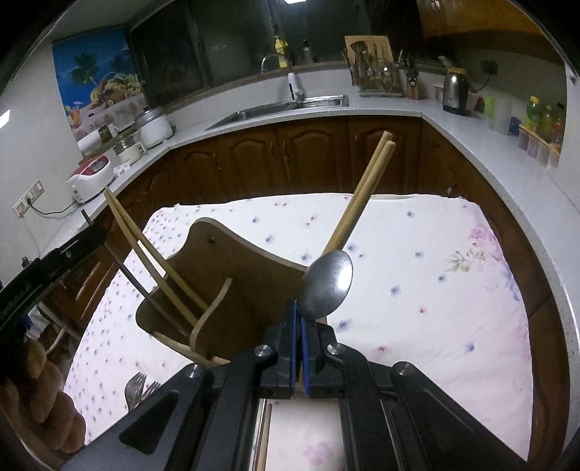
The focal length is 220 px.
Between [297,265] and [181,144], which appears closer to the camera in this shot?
[297,265]

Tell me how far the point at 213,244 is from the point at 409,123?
3.499ft

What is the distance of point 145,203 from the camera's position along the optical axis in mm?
1027

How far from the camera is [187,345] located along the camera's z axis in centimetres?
18.6

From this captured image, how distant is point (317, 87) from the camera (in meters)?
1.209

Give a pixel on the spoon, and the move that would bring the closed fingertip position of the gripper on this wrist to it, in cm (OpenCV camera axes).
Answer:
(328,284), offset (1.4, -2.0, -3.2)

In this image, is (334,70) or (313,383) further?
(334,70)

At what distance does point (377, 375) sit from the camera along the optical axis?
0.067 meters

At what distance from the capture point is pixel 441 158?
0.662 m

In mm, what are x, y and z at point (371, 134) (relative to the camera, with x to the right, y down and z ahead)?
(360, -535, 917)

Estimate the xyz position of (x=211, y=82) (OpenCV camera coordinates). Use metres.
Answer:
(-0.699, -1.379, 1.380)

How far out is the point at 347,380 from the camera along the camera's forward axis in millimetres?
62

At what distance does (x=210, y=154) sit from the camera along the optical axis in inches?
44.99

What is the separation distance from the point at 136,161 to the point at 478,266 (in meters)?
1.698

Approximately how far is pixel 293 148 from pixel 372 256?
0.906 metres

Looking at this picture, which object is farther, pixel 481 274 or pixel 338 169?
pixel 338 169

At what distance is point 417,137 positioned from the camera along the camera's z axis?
0.858 metres

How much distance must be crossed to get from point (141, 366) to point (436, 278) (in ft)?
1.491
